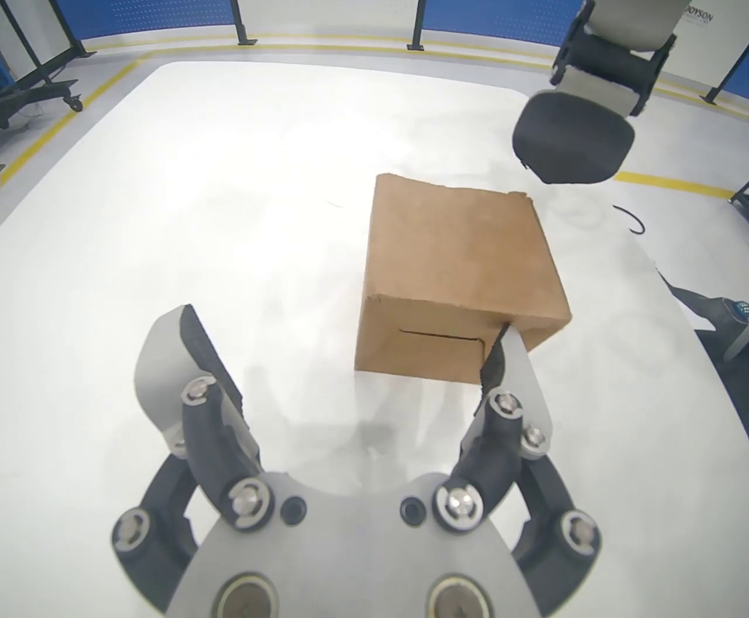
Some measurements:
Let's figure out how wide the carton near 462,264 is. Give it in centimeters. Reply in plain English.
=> The physical width of the carton near 462,264 comes out to 8.0 centimeters.
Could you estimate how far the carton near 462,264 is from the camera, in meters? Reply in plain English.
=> The carton near 462,264 is at a depth of 0.111 meters.
